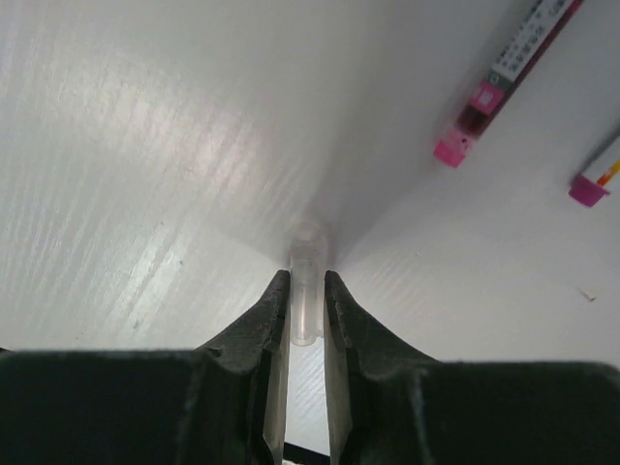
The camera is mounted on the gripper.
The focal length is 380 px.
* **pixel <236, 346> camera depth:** 3.0 inches
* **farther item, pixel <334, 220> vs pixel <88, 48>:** Pixel <334, 220>
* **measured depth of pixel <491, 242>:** 5.7 inches
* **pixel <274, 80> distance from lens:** 4.5 inches
